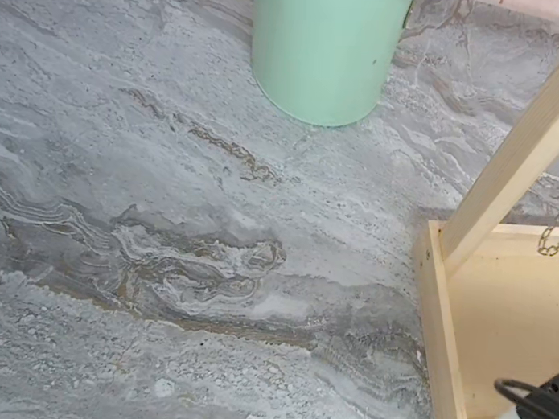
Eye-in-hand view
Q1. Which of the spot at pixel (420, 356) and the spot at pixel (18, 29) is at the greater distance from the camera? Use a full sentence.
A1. Between the spot at pixel (420, 356) and the spot at pixel (18, 29), the greater distance from the camera belongs to the spot at pixel (18, 29).

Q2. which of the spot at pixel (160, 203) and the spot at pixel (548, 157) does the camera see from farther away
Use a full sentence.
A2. As for the spot at pixel (160, 203) and the spot at pixel (548, 157), the farther away is the spot at pixel (160, 203).

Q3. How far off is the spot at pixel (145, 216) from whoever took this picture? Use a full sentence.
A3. Relative to the camera, the spot at pixel (145, 216) sits at a depth of 382 mm.

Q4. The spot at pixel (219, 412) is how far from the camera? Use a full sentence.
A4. From where the picture was taken, the spot at pixel (219, 412) is about 326 mm away.

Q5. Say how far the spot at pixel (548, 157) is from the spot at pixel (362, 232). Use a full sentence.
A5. Measured in 3D, the distance from the spot at pixel (548, 157) to the spot at pixel (362, 232) is 169 mm.

